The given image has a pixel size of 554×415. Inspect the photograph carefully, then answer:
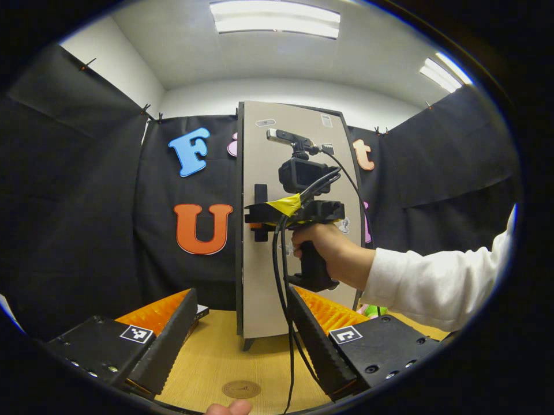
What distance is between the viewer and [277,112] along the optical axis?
0.533 m

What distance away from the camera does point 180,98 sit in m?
1.481

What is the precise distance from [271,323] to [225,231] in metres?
0.543

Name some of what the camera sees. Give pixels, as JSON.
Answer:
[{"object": "bench", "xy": [221, 358]}]

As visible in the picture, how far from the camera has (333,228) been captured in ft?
0.848

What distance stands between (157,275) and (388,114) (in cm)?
269.5

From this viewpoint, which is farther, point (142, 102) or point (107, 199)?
point (142, 102)

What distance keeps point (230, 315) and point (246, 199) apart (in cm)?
68.7

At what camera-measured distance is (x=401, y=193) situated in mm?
1015

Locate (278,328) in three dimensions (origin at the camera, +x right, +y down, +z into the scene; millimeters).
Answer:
(20, 386, 419)

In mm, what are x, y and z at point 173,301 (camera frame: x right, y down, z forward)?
(-75, 83, 108)

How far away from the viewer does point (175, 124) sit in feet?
3.242

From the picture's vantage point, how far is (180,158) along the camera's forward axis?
36.77 inches

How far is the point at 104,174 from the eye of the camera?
59.0 cm

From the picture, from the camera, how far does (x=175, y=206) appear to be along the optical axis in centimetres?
85.1

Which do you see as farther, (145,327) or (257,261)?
(257,261)

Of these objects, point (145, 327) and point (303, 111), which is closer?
point (145, 327)

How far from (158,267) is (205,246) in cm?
30.7
